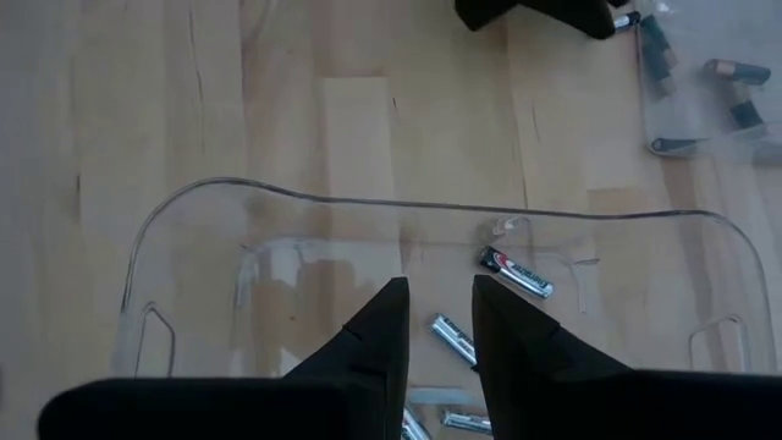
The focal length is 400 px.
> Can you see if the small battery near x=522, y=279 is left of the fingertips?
no
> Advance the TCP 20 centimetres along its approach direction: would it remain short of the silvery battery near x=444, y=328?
no
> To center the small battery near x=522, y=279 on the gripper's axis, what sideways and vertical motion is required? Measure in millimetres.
right by 69 millimetres and down by 65 millimetres
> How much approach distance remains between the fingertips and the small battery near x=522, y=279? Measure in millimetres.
125 millimetres
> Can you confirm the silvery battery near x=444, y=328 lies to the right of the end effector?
yes
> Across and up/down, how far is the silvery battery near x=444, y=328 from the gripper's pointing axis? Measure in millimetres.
right by 18 millimetres and down by 85 millimetres
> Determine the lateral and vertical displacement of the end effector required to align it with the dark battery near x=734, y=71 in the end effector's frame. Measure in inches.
right by 10.2 inches and up by 2.3 inches
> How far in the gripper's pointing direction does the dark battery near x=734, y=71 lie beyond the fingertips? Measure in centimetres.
24.1 centimetres
